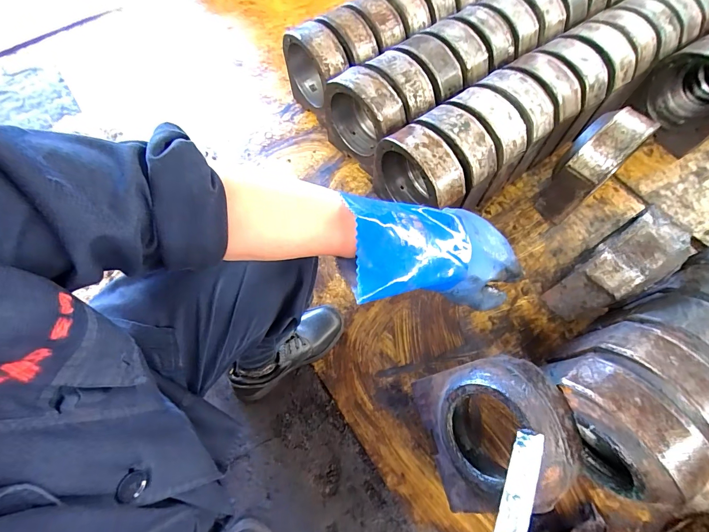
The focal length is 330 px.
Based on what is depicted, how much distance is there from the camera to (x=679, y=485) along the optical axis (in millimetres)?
452

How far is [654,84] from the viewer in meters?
0.87

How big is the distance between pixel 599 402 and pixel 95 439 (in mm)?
605

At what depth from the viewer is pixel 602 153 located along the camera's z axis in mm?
689

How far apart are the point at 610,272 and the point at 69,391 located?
0.75 m

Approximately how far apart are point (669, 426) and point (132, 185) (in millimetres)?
697

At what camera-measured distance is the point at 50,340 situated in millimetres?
198

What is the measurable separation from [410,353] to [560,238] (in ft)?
1.57

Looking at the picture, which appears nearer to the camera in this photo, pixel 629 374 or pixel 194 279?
pixel 194 279

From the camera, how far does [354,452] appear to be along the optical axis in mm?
666

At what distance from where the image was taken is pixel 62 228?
0.668 ft

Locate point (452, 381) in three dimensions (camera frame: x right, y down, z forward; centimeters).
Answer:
(17.3, 20.4, 58.9)

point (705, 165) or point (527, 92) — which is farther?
point (705, 165)

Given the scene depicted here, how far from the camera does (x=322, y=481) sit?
0.65 meters

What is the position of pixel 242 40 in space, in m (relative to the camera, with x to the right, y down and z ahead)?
(-0.360, -0.725, 1.077)

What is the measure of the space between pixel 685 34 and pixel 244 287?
1225mm

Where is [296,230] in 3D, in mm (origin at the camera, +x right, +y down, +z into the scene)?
(-52, -32, 300)

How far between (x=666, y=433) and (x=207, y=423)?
0.60m

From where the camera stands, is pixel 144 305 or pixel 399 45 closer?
pixel 144 305

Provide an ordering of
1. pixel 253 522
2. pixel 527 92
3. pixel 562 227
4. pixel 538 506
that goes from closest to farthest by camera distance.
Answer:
pixel 538 506 < pixel 253 522 < pixel 527 92 < pixel 562 227

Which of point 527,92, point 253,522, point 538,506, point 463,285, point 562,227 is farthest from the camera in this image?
point 562,227

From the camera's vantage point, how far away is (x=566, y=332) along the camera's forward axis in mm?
747

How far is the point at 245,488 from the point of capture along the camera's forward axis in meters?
0.64
